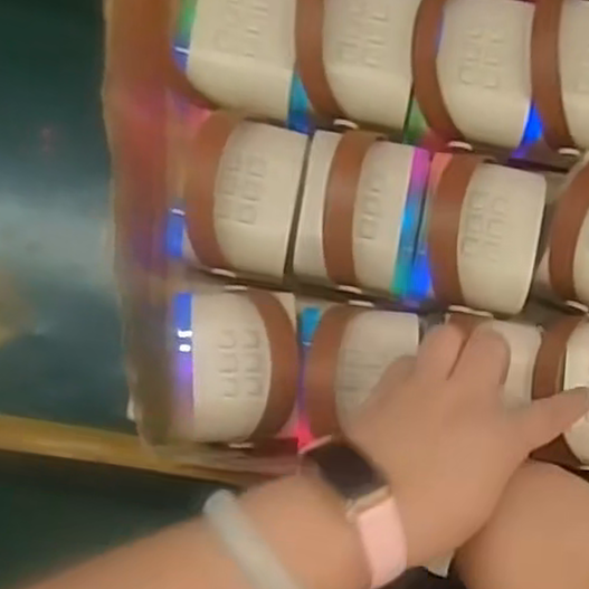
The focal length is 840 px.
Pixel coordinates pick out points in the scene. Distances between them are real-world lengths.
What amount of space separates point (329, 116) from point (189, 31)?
89mm

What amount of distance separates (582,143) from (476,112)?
6.8 cm

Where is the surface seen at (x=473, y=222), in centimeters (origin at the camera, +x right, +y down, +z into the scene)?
(10.4, -4.1, 48.1)

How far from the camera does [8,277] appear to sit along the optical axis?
58.6cm

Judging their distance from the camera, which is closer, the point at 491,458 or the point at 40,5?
the point at 491,458

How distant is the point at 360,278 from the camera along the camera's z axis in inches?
19.24

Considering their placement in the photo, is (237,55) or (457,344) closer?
(457,344)

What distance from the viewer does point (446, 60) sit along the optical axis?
49.1 centimetres

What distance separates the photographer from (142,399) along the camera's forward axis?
510 mm

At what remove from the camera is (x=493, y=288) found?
1.581 feet

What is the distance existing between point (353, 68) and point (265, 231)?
0.348ft

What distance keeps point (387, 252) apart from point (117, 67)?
20.1cm

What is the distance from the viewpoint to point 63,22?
2.182ft

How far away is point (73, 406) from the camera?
60.0 cm

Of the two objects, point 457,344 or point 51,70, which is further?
point 51,70

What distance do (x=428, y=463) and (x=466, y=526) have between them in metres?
0.034

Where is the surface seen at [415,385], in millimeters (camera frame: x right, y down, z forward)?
(58, 43, 394)

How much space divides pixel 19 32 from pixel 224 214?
0.263 m

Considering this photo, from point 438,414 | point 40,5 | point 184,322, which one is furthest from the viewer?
point 40,5

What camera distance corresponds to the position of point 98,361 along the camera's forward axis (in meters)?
0.601

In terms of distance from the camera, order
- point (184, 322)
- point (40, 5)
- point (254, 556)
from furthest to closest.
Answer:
point (40, 5), point (184, 322), point (254, 556)

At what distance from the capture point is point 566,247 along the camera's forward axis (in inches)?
18.25

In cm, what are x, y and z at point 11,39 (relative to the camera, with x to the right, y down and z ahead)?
(-19.5, -17.7, 65.4)
